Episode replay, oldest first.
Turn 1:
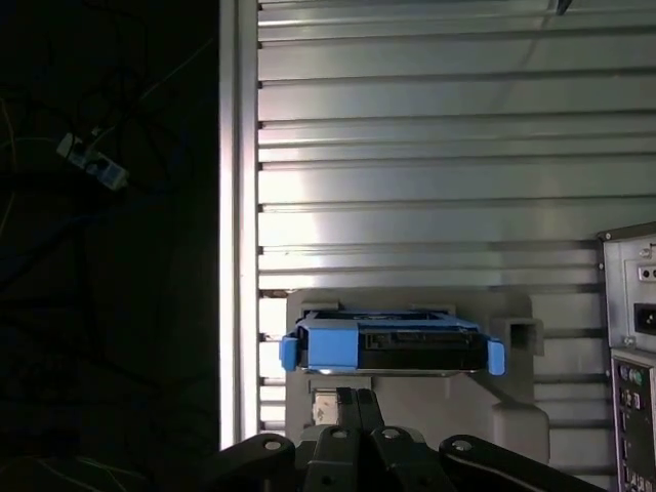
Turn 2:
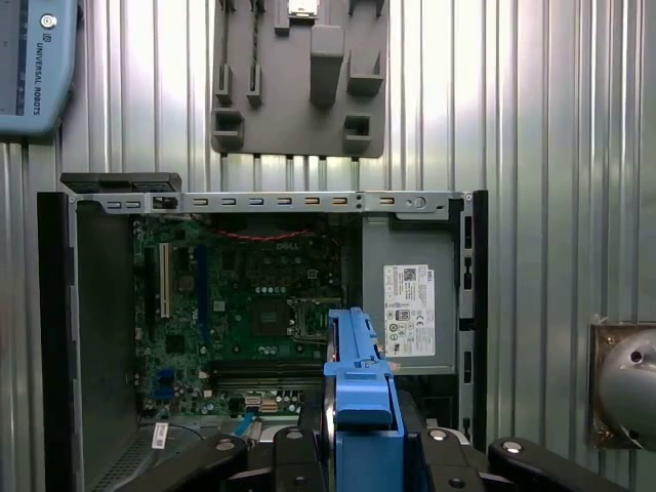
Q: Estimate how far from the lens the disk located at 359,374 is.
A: 14 cm
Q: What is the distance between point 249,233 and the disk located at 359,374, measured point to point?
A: 22 cm
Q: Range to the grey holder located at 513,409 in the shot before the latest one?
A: 22 cm
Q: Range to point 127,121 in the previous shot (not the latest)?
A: 127 cm
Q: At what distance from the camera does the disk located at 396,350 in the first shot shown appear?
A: 21 cm
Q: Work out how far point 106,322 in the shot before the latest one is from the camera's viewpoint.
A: 122 cm
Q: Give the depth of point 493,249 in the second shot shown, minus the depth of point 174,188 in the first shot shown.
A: -74 cm
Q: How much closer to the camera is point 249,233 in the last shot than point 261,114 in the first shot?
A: 5 cm
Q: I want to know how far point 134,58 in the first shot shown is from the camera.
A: 128 cm
